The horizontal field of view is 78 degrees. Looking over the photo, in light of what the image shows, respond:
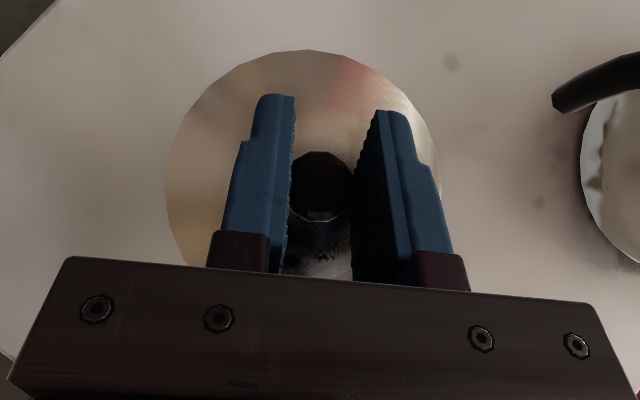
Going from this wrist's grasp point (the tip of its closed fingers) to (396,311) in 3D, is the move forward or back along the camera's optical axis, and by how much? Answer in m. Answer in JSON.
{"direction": "back", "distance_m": 0.063}

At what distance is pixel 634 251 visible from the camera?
0.28 meters

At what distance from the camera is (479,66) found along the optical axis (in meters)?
0.31

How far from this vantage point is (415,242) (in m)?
0.09

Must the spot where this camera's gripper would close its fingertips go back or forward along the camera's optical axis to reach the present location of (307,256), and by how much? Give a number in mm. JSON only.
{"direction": "forward", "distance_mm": 21}

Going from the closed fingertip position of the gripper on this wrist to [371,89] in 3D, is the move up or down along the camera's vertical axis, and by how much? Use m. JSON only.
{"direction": "up", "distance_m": 0.029}

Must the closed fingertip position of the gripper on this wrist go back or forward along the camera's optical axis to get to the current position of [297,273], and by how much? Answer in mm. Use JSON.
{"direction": "forward", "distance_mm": 23}

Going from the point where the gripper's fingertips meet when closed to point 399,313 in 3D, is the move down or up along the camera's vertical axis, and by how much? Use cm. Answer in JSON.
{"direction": "down", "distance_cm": 3.6}

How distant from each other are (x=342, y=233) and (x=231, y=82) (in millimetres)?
75

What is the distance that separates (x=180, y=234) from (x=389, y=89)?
10.4 centimetres

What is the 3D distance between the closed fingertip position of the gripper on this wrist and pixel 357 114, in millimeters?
33

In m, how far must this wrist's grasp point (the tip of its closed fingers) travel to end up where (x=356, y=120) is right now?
0.03

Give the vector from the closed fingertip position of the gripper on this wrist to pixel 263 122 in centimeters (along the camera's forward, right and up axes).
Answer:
(-2.7, -1.6, 0.4)

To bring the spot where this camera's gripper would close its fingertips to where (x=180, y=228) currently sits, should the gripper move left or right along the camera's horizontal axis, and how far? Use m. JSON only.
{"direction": "left", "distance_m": 0.057}

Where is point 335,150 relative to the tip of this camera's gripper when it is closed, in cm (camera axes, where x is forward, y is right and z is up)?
(2.2, 0.4, 0.2)

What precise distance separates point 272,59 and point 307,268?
85 mm

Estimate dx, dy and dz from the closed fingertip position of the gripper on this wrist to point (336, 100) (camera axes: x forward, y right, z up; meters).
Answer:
(0.025, 0.005, 0.022)

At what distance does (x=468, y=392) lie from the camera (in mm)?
61

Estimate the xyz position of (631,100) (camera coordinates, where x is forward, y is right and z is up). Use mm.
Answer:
(268, 210, 67)

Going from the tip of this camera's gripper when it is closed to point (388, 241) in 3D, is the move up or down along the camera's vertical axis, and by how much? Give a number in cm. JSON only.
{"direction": "down", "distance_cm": 2.6}
